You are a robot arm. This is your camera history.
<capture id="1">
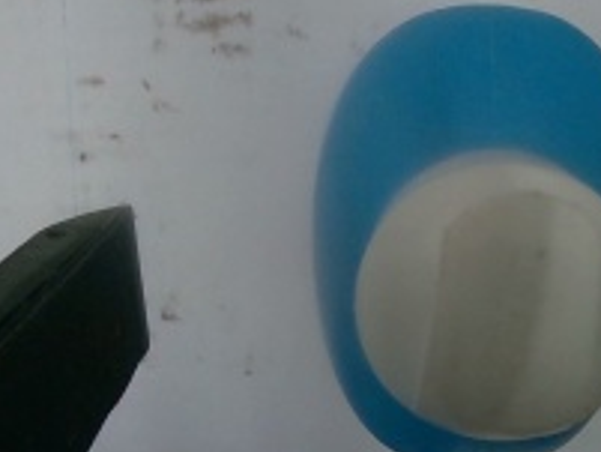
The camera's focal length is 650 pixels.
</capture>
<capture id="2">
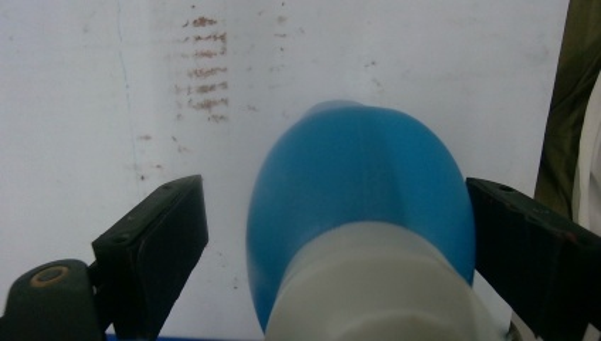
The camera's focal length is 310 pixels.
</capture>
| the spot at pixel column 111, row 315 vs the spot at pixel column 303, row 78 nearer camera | the spot at pixel column 111, row 315 |
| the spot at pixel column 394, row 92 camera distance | 211 millimeters |
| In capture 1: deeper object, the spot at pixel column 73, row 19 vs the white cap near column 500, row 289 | the spot at pixel column 73, row 19 |
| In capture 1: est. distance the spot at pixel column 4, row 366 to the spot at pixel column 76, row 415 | 17 millimeters |
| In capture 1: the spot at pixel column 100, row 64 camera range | 261 millimeters |
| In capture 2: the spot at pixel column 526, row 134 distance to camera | 210 millimeters |
